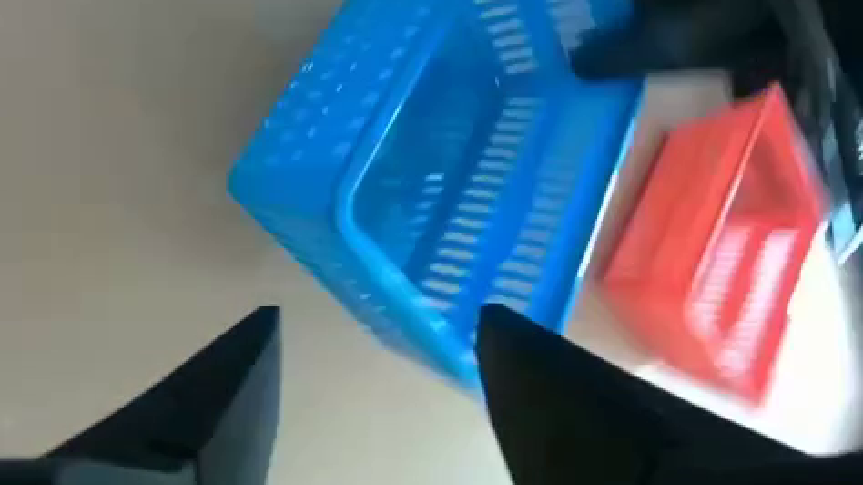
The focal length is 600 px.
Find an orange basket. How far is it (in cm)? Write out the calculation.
Pixel: (659, 283)
Edge pixels: (671, 363), (785, 98)
Span in the image = √((785 − 671)² + (363 − 98)²) = 288 px
Physical span ≈ 15.6 cm
Depth = focal length × physical span / span in the image = 600 × 15.6 / 288 = 32.5 cm
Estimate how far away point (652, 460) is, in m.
0.061
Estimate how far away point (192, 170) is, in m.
0.196
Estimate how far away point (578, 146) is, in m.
0.218
